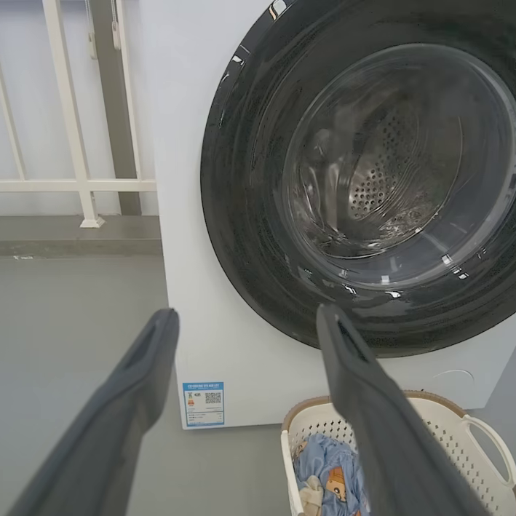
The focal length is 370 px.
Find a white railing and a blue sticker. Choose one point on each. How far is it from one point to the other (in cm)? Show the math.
White railing: pixel (82, 184), depth ≈ 113.4 cm
Blue sticker: pixel (202, 394), depth ≈ 56.7 cm
Offset in the image plane ≈ 62.9 cm
Depth offset = 113.4 - 56.7 = 56.7 cm
Straight-line distance = √(offset in the image plane² + depth offset²) = √(62.9² + 56.7²) = 84.7 cm
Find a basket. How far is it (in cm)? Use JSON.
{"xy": [312, 419], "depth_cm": 53.8}
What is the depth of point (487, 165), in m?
0.46
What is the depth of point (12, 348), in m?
0.81
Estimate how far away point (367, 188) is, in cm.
48.5
